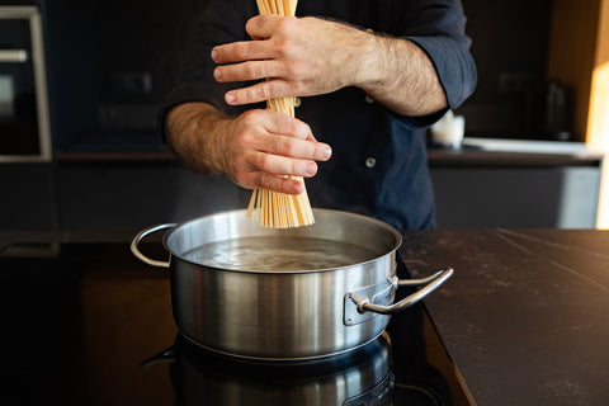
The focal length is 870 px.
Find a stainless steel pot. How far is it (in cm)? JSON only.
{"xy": [278, 291], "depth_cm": 86.6}
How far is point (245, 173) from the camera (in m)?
1.093
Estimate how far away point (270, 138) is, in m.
1.043
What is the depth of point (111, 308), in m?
1.056
